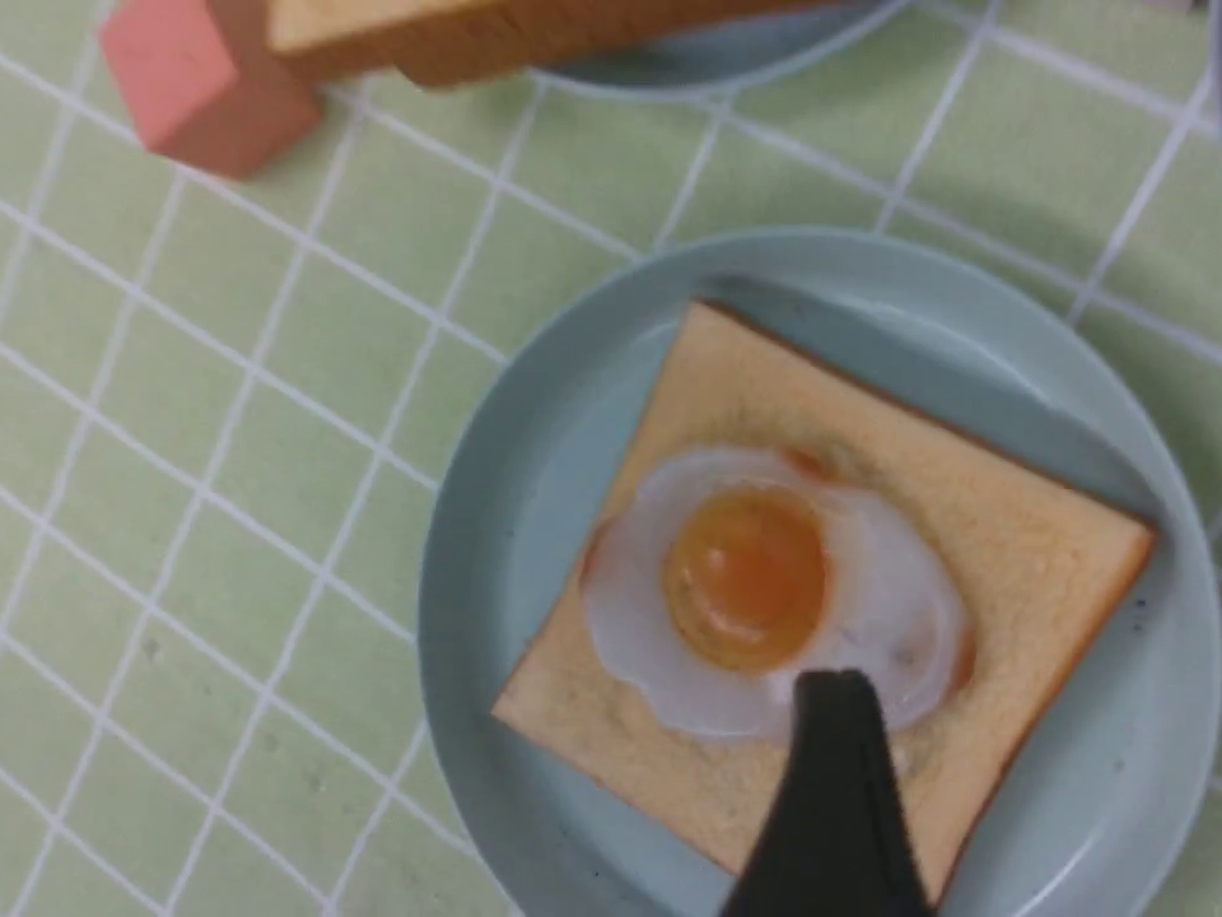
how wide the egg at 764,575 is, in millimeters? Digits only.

85

